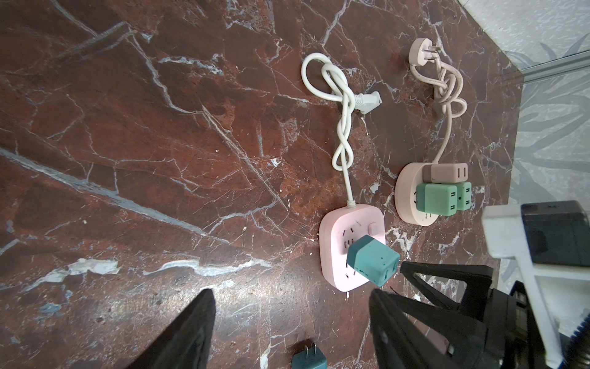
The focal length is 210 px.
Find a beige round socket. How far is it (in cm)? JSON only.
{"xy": [410, 176], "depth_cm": 33.6}
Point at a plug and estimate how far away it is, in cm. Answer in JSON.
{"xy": [437, 173], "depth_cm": 31.6}
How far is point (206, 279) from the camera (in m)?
0.216
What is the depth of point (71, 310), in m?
0.168
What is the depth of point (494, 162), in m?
0.539
